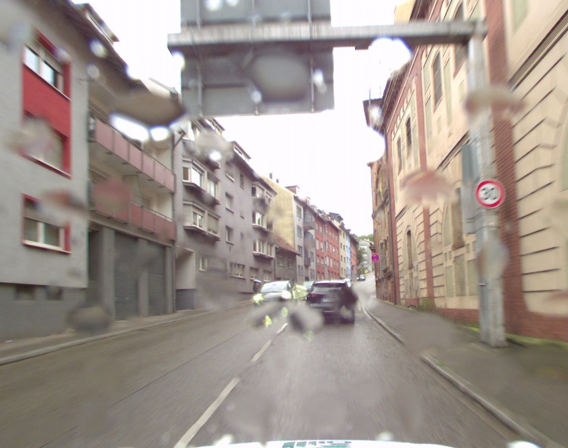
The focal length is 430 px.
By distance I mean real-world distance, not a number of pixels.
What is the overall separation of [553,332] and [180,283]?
78.9ft

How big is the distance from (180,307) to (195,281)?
76.5 inches

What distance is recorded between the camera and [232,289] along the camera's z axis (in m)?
35.2

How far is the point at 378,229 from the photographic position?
2942 cm

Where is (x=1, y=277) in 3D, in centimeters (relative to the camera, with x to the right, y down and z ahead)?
(-783, 154, 1229)

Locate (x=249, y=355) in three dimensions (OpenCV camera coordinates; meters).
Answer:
(-0.72, 2.71, 8.64)

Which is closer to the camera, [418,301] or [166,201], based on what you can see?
[418,301]

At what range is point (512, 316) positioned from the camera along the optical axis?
8.55 metres

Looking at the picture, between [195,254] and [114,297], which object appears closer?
[114,297]

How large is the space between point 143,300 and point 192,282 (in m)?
6.85

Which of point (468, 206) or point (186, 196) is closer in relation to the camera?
point (468, 206)

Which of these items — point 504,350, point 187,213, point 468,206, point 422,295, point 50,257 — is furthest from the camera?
point 187,213

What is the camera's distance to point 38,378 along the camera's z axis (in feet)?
25.2

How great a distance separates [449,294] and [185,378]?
928 centimetres

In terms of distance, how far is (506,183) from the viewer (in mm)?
8709

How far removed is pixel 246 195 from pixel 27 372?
33.1m

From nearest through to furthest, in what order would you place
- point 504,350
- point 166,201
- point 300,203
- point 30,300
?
1. point 504,350
2. point 30,300
3. point 166,201
4. point 300,203

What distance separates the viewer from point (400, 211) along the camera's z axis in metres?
20.9

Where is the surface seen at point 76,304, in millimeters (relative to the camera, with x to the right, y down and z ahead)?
(-7525, 2932, 15760)

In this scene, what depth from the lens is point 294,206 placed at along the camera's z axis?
193ft

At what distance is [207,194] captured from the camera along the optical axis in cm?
3008

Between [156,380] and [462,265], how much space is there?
29.2ft

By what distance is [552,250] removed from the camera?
707 cm
